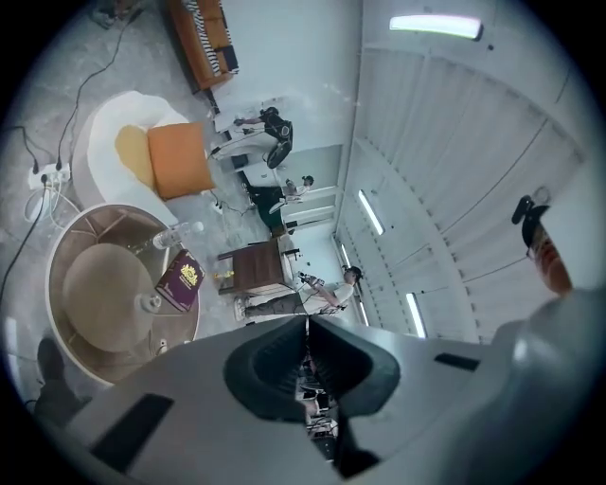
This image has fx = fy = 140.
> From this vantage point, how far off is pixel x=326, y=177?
4.03 meters.
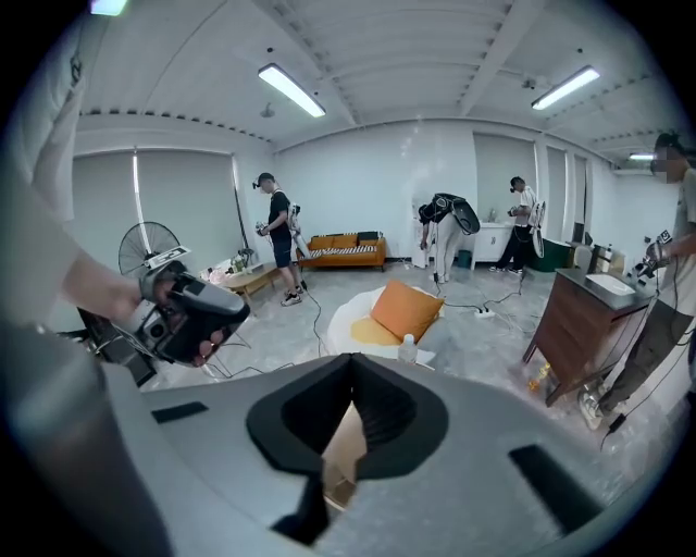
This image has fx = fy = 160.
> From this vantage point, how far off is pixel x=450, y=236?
2.03 meters.
